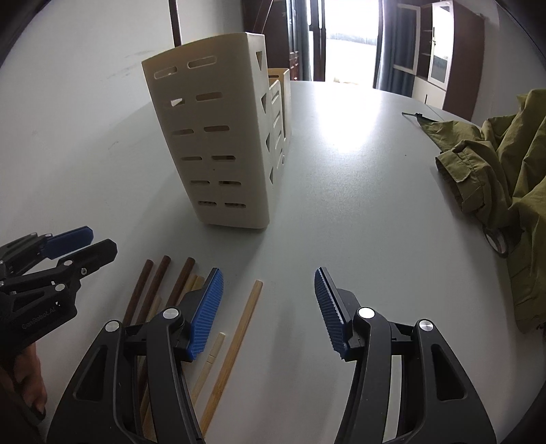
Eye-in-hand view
Q1. What is the Euclidean distance between the point at (362, 180) and the point at (316, 203)? [cm] Just the number.
A1. 7.8

Q2. Which is the more faraway one, the point at (155, 244) or the point at (319, 131)?
A2. point at (319, 131)

Q3. Kindly provide the distance between the point at (155, 244) and the point at (219, 232). [cm] Just the number.
A3. 7.4

